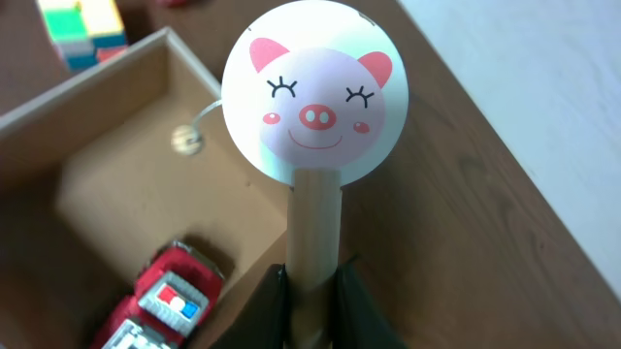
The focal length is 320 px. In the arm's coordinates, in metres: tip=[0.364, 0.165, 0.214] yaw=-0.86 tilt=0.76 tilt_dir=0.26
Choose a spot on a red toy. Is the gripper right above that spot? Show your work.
Red toy: at (158, 314)
Where the gripper would land: (306, 288)
Error right in the image ≈ -0.044 m
Error up in the image ≈ -0.032 m
Image right, in the arm's axes = (cos(yaw), sin(yaw)) = (cos(-0.86), sin(-0.86)) = (0.652, -0.758)
Image up, in the arm's axes = (-sin(yaw), cos(yaw)) = (0.758, 0.652)
Move = error right × image right + error up × image up = -0.044 × (0.652, -0.758) + (-0.032) × (0.758, 0.652) = (-0.053, 0.012) m
Target = tip + move = (0.364, 0.165) + (-0.053, 0.012) = (0.311, 0.177) m
Distance to move = √((-0.053)² + 0.012²) = 0.054 m
Lined up (within 0.02 m)? 0.054 ≥ 0.02, so no
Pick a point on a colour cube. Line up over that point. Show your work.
Colour cube: at (82, 22)
Where the gripper would land: (306, 288)
Error right in the image ≈ -0.120 m
Error up in the image ≈ 0.177 m
Image right, in the arm's axes = (cos(yaw), sin(yaw)) = (cos(-0.86), sin(-0.86)) = (0.652, -0.758)
Image up, in the arm's axes = (-sin(yaw), cos(yaw)) = (0.758, 0.652)
Move = error right × image right + error up × image up = -0.120 × (0.652, -0.758) + 0.177 × (0.758, 0.652) = (0.056, 0.206) m
Target = tip + move = (0.364, 0.165) + (0.056, 0.206) = (0.420, 0.371) m
Distance to move = √(0.056² + 0.206²) = 0.213 m
Lined up to begin with (within 0.02 m)? 0.213 ≥ 0.02, so no
